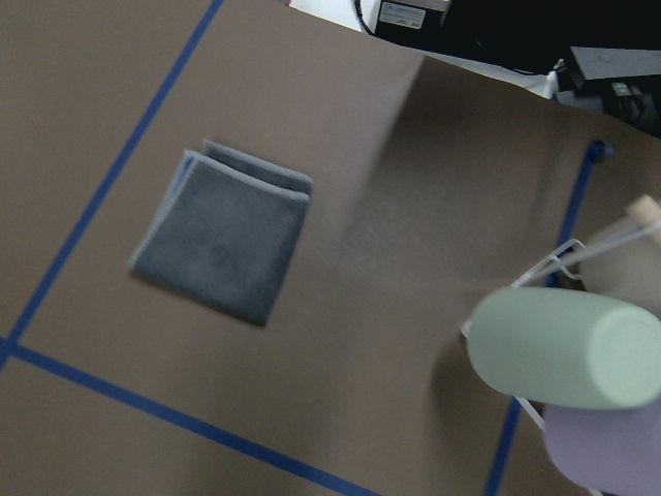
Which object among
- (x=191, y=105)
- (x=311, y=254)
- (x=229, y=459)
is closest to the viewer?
(x=229, y=459)

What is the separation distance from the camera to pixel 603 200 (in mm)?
440

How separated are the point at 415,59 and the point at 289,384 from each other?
33.2cm

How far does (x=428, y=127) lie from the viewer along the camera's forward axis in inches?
17.86

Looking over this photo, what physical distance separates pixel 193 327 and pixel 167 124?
19.0cm

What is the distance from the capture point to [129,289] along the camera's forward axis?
0.398 meters

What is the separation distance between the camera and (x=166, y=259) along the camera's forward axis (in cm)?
39.6

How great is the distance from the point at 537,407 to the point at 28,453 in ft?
1.300

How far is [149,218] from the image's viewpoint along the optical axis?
41.6 cm

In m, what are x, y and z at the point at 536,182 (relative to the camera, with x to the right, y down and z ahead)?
(0.190, -0.059, 0.443)

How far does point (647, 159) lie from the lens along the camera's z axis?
17.87 inches

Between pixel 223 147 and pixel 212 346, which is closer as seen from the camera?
pixel 212 346

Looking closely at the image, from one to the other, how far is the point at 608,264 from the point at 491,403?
14.1 centimetres

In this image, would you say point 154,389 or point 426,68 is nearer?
point 154,389

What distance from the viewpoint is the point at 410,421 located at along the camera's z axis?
14.94 inches

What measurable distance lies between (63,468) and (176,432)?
0.282ft

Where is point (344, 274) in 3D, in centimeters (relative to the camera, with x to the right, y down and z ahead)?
(1.1, 2.4, 41.0)

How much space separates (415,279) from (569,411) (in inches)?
6.09

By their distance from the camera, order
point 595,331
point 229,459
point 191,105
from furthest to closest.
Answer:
point 191,105 > point 229,459 > point 595,331

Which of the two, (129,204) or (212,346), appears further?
(129,204)

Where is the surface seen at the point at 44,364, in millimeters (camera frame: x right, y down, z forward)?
(-228, 94, 379)

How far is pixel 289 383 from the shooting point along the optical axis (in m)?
0.383

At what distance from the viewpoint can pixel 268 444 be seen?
370 millimetres
